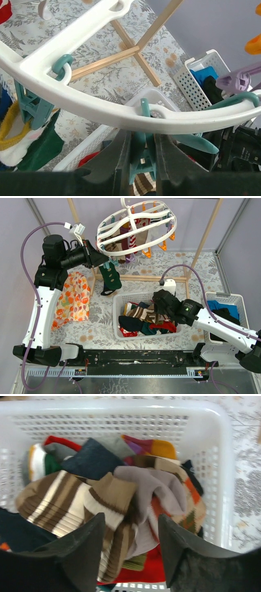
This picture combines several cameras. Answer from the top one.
Q1. How far from the camera would you say the teal clip at (140,151) is? Answer in centimetres.
A1. 11.9 cm

Q2. Estimate, in the real 3D scene, the distance from pixel (187,67) to the teal clip at (140,151). Answer in centimetres.
A2. 70.6 cm

Q3. Work out how far pixel (221,47) is from pixel (131,31). Answer in centimetres.
A3. 34.6 cm

Q4. Is pixel (207,69) less than 200 cm away from where the picture was taken? Reply YES or NO.
A4. YES

Q5. When you look at this photo, can you tell me which of the two, pixel (221,47) or pixel (35,17), is positioned farther away from the camera that took it?
A5. pixel (221,47)

